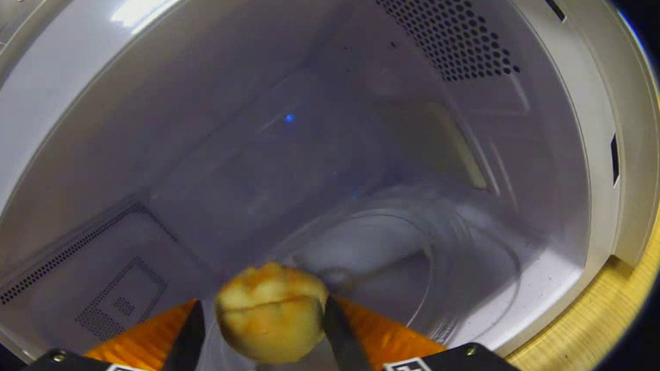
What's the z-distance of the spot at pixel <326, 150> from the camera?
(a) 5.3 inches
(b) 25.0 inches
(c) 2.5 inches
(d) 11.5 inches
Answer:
d
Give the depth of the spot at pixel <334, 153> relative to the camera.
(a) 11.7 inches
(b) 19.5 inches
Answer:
a
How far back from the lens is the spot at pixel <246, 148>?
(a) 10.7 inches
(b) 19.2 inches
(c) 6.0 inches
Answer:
a
